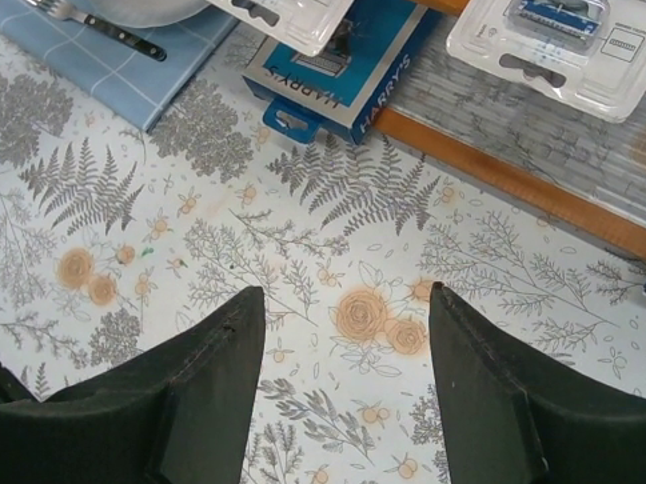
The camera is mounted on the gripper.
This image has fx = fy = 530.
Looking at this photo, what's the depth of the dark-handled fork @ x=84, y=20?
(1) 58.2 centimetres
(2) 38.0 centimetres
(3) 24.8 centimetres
1
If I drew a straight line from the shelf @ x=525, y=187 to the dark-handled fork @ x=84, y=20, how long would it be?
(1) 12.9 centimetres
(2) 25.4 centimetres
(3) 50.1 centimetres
3
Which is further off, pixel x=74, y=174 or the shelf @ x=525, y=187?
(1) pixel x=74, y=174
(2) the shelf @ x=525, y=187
1
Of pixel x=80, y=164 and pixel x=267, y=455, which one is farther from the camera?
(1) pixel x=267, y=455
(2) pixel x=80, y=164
2
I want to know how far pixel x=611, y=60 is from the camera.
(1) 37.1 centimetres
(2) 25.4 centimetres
2
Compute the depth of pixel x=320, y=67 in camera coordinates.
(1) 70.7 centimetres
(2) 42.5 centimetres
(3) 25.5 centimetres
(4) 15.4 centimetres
2
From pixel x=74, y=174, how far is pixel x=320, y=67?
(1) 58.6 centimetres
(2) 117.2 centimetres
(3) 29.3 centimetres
3
